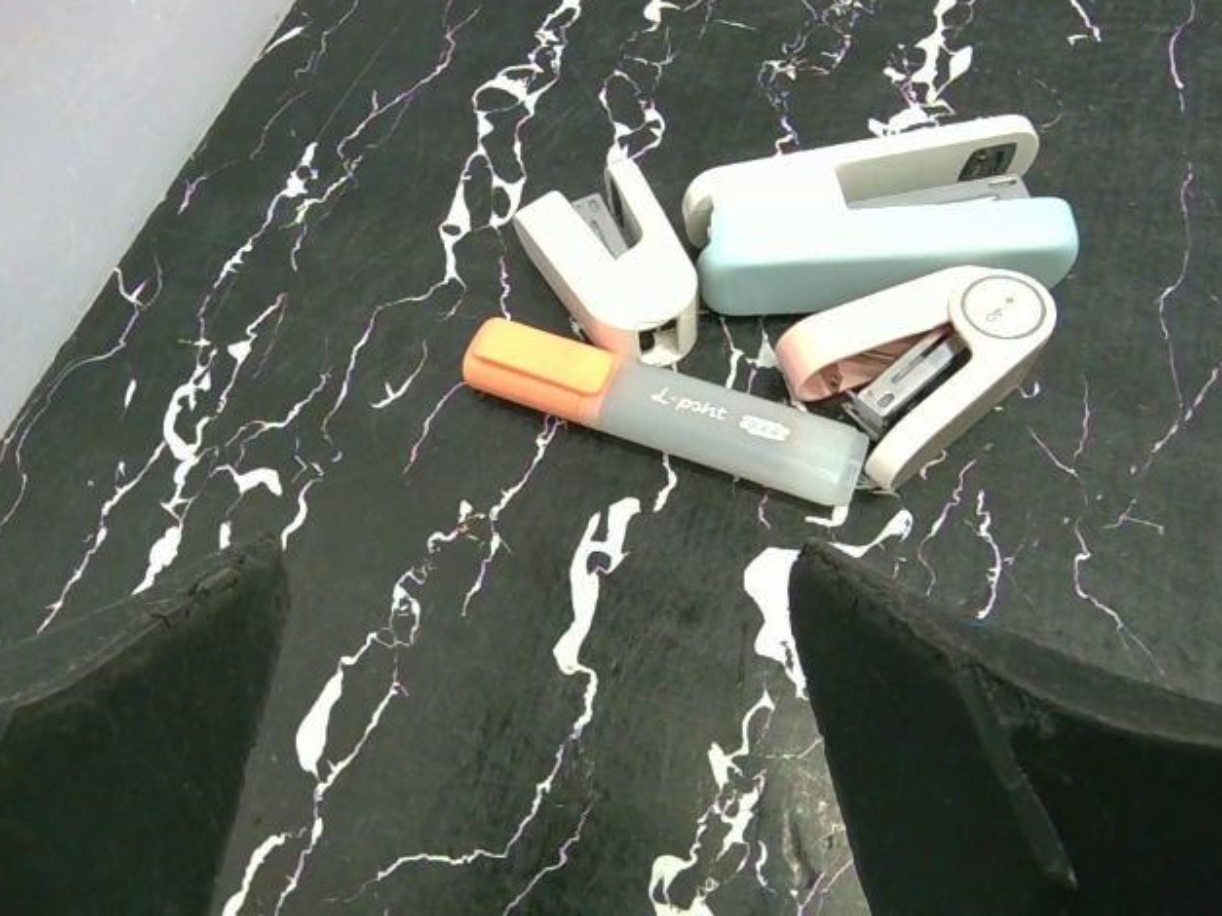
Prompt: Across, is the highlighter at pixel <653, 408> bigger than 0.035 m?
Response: No

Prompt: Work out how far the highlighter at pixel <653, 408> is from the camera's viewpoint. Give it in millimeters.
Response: 237 mm

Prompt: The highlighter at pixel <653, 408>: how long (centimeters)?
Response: 11.5 cm

